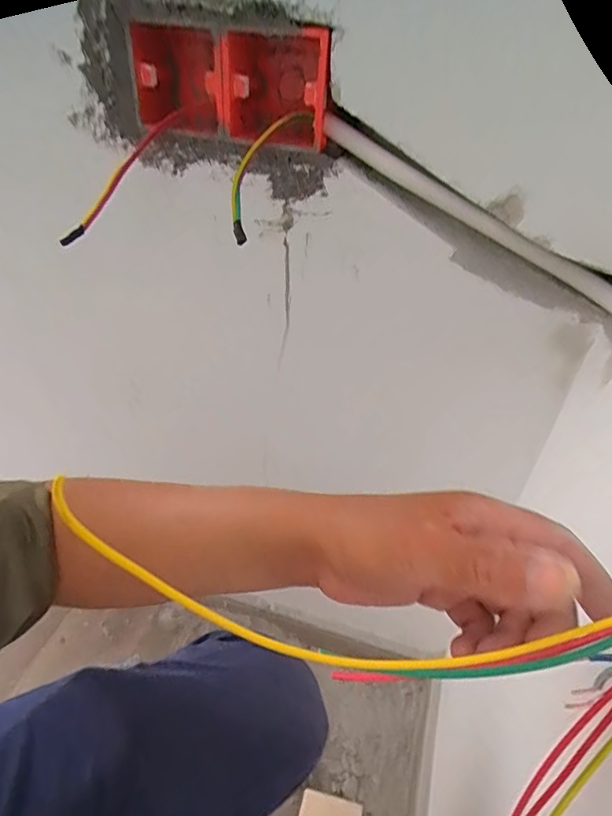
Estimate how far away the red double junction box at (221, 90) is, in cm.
41.3
